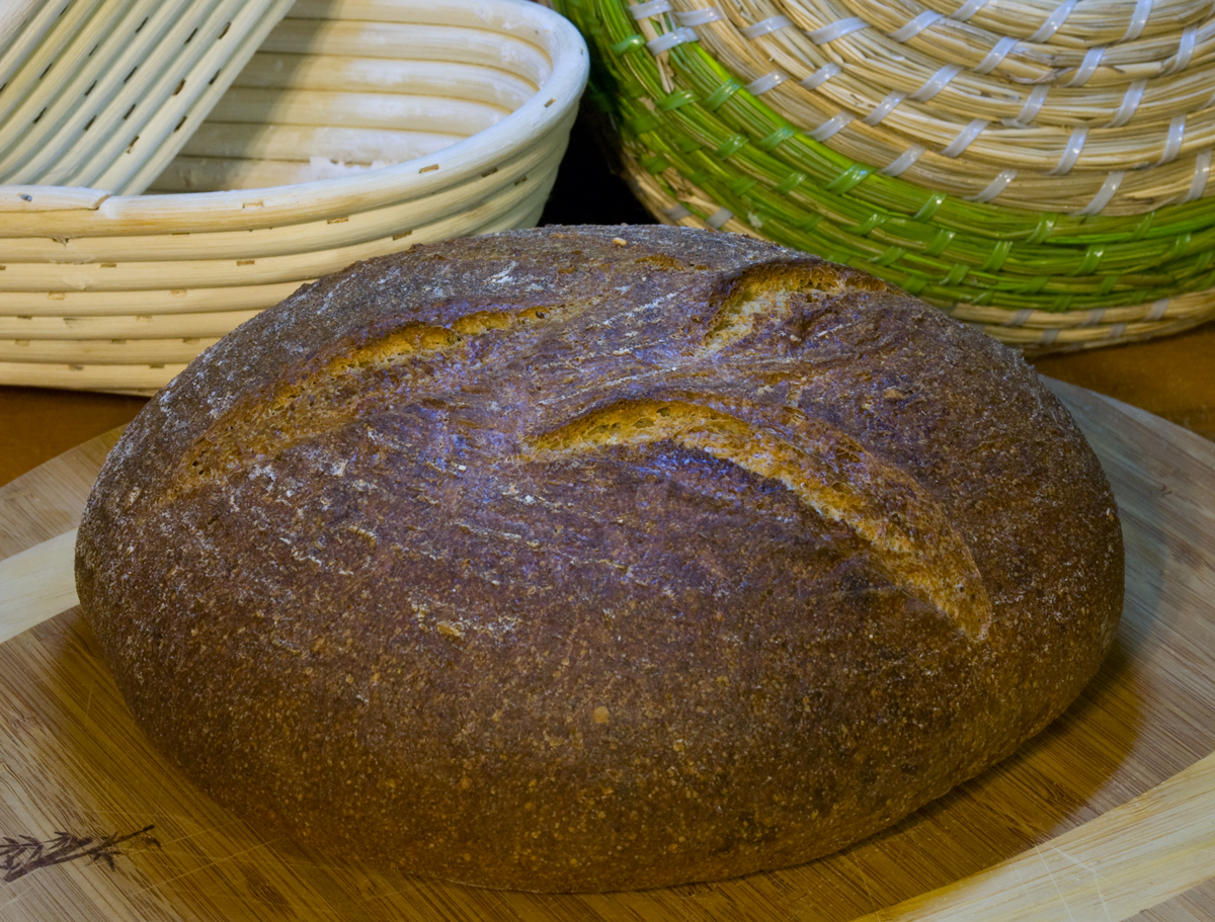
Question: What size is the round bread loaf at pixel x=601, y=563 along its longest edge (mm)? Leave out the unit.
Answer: 260

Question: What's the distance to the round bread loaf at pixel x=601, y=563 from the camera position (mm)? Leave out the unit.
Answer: 438

